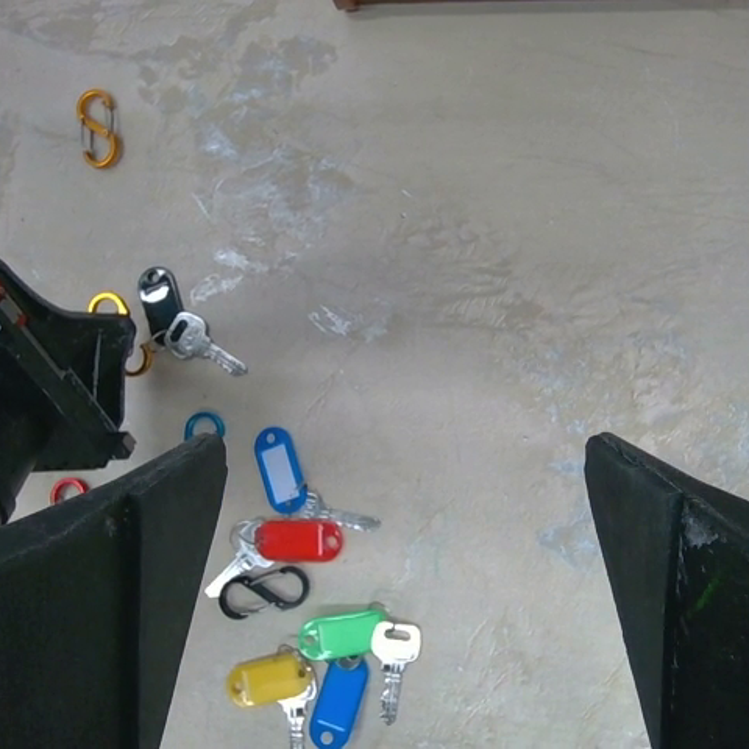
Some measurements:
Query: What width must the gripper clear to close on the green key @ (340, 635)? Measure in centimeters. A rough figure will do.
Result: 2 cm
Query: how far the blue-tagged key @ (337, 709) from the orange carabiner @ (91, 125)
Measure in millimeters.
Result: 371 mm
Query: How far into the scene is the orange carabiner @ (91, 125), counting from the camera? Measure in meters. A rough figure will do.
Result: 0.38 m
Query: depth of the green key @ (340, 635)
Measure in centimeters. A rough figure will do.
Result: 32 cm
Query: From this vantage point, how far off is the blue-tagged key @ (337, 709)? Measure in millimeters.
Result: 315 mm
